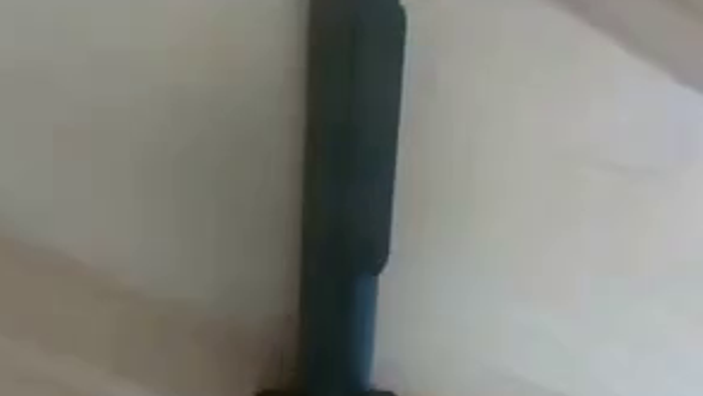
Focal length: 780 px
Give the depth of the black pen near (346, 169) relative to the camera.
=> 8.5 cm.
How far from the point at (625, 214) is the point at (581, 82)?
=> 2.0 cm.
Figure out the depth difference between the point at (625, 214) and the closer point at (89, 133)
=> 2.9 cm.
